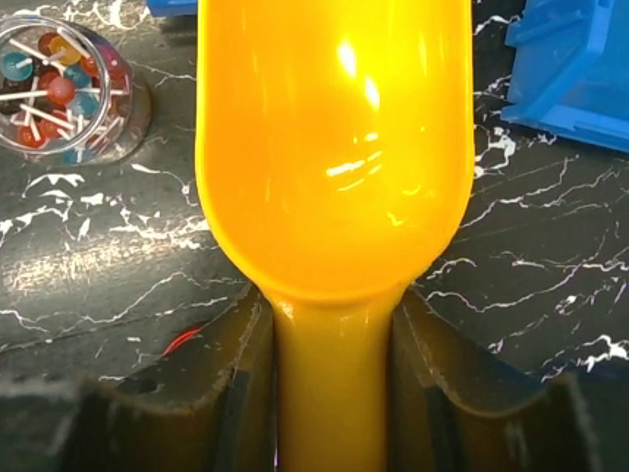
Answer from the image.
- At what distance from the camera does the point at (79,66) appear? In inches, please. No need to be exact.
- about 12 inches
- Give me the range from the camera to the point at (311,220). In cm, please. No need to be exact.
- about 12 centimeters
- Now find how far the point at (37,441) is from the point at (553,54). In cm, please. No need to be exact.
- about 38 centimeters
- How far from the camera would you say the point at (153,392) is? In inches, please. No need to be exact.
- about 3 inches
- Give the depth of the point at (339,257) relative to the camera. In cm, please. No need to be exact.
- about 11 centimeters
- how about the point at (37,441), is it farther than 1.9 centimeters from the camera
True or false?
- true
